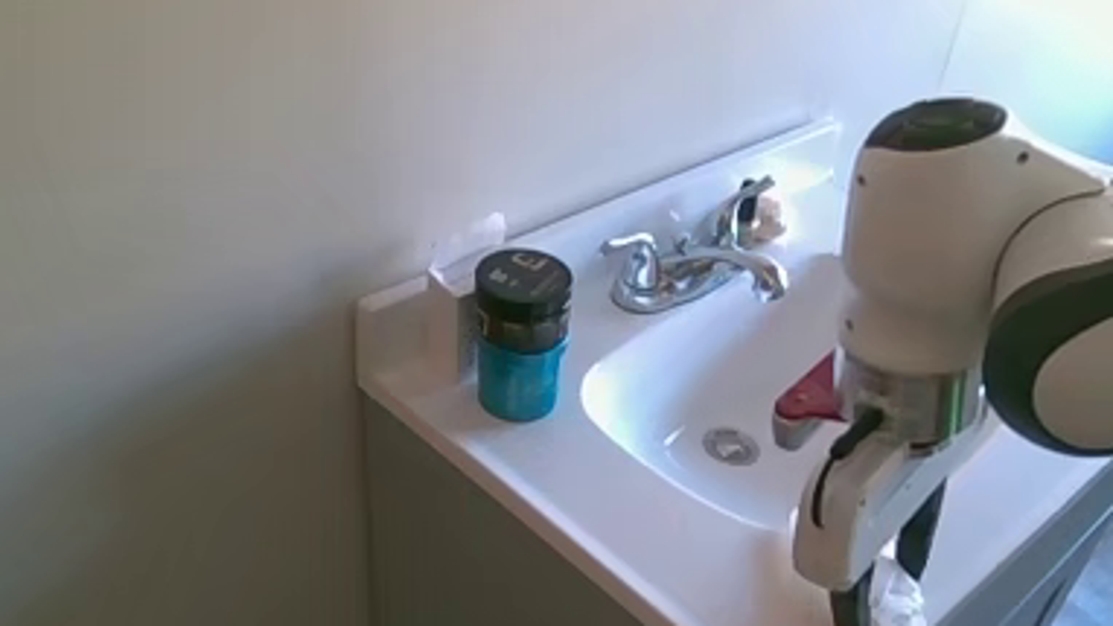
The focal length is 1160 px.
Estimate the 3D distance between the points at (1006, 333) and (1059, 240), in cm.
6.1
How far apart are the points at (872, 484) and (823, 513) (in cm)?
3.3
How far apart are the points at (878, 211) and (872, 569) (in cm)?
23.4
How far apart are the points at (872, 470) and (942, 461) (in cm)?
10.7
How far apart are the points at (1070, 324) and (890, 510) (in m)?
0.200
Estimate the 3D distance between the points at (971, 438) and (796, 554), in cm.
17.3
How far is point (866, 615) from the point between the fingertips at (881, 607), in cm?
5.9
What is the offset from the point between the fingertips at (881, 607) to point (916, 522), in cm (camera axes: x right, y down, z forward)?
2.3, -5.8, -0.5
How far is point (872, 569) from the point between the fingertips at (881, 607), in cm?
8.8
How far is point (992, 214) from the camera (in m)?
0.580
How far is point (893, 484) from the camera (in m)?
0.679
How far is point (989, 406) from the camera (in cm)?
76.4
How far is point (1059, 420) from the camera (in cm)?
53.0
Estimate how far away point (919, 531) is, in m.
0.794
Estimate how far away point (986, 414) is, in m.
0.770
